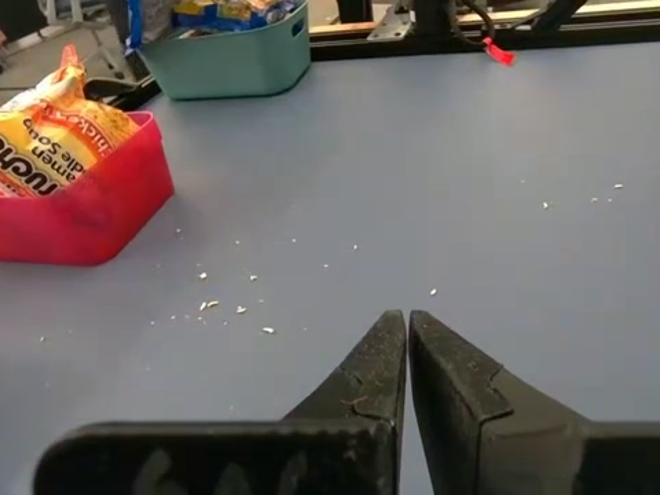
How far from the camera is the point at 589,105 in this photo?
395 millimetres

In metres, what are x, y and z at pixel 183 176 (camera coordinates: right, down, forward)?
(-0.136, -0.066, 0.428)

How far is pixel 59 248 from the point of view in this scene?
334mm

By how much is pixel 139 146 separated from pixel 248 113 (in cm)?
18.4

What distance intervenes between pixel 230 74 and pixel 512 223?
384 millimetres

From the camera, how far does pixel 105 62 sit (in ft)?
12.529

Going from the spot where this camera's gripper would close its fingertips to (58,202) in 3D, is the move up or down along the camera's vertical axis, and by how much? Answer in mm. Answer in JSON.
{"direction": "up", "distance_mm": 49}

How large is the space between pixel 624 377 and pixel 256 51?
0.469 m

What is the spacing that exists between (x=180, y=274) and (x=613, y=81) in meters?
0.440

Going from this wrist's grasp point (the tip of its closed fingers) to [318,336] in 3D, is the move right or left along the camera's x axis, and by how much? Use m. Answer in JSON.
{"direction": "left", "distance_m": 0.025}

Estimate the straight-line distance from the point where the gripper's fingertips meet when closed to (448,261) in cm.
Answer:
17.7

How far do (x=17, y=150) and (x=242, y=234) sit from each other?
0.147 meters

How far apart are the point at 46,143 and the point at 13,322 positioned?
0.397 feet

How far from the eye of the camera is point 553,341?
217mm

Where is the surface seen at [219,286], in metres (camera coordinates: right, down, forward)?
(-0.072, 0.026, 0.300)

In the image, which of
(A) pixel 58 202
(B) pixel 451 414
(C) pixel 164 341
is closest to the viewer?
(B) pixel 451 414

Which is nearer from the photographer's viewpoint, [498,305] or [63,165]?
[498,305]

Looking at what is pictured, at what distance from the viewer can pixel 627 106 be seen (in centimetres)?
38.0

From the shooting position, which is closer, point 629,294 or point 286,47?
point 629,294

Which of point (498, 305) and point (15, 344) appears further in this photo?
point (15, 344)

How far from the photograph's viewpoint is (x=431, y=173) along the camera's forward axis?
1.165 feet

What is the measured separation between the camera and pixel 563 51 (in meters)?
0.500

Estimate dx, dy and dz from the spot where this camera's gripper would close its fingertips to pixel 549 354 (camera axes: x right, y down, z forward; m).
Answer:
(0.090, 0.033, 0.104)

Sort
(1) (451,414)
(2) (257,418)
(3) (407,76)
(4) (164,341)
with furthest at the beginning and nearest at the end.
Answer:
(3) (407,76) > (4) (164,341) > (2) (257,418) > (1) (451,414)

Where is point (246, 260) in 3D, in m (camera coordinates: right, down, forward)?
(-0.057, 0.009, 0.315)

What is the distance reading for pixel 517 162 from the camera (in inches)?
13.56

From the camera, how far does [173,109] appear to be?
567 millimetres
